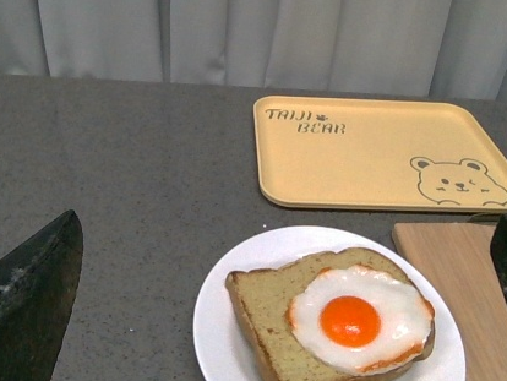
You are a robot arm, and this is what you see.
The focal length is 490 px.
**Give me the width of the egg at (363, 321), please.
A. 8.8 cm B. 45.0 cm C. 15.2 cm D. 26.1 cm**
A

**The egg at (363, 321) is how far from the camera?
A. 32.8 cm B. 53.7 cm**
A

